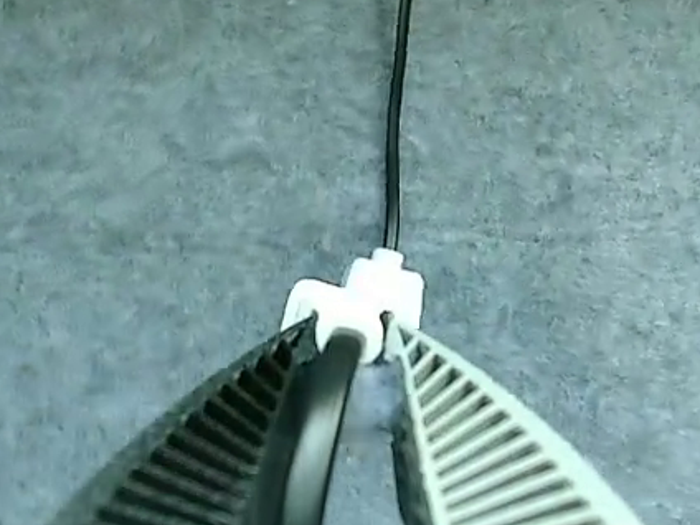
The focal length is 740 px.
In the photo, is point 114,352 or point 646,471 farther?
point 646,471

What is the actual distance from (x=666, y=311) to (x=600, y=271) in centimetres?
3.3

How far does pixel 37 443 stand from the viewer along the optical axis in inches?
10.12

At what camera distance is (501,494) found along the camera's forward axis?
91 millimetres

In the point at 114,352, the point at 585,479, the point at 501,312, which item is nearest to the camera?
the point at 585,479

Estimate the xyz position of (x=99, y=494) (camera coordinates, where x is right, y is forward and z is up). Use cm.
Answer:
(-2.9, 8.8, -2.7)

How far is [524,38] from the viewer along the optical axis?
31.0 cm

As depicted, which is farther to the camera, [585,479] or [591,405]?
[591,405]

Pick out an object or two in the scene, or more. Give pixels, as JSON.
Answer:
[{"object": "white outlet socket", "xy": [387, 283]}, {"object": "white held plug", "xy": [352, 319]}]

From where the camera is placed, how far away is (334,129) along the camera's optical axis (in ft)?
0.95

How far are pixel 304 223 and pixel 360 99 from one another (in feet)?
0.18

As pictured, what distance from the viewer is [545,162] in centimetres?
30.4

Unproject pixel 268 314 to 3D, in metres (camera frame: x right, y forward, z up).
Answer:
(-0.030, 0.276, -0.019)

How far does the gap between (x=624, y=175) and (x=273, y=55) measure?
154 millimetres

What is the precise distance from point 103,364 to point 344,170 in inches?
4.40

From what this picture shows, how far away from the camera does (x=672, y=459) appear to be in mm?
303

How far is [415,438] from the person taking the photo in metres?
0.10

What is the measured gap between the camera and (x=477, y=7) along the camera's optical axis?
30.7 centimetres
